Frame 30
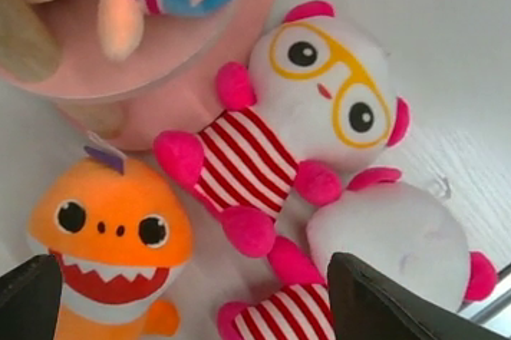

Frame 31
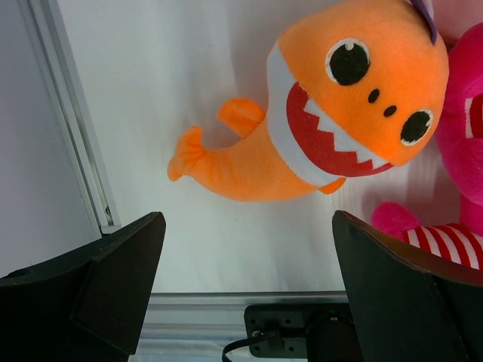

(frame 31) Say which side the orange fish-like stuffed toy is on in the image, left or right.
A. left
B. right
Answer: B
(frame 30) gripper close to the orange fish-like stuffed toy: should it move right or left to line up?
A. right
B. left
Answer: B
